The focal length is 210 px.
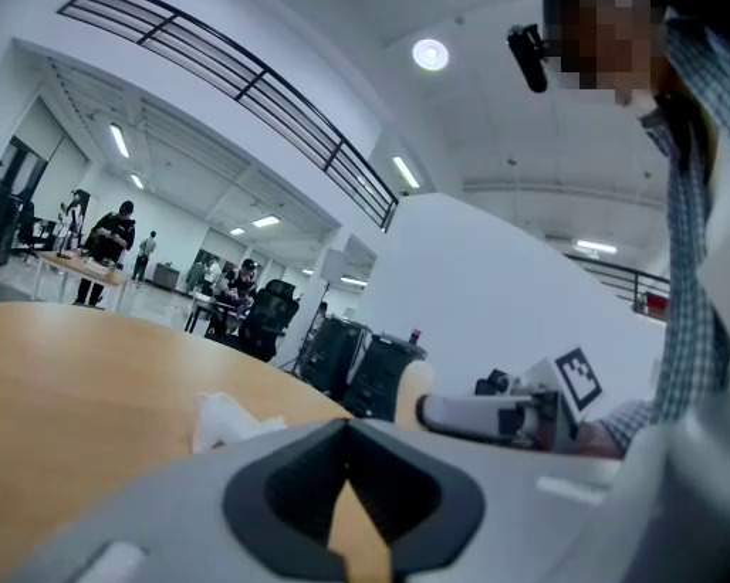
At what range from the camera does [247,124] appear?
184.0cm

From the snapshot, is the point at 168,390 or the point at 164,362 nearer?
the point at 168,390

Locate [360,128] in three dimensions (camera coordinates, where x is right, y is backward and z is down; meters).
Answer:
(-0.012, -3.282, -2.811)

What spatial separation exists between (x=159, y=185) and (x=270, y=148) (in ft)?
12.338

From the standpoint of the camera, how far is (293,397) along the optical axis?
21.55 inches

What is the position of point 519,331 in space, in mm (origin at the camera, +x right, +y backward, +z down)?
(1679, -2092, 390)

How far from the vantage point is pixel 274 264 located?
5.135 metres

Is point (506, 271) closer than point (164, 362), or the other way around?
point (164, 362)

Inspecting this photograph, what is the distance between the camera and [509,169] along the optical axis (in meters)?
4.716

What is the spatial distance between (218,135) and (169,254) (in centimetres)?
385.2

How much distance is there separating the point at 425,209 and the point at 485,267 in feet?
4.789

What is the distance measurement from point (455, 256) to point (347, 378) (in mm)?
2130

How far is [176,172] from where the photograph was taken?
2.869 meters

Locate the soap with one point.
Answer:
[411, 393]

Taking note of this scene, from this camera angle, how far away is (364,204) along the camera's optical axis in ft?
12.348

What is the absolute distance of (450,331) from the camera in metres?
2.481

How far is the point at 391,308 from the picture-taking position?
3.074 metres

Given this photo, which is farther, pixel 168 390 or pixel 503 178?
pixel 503 178
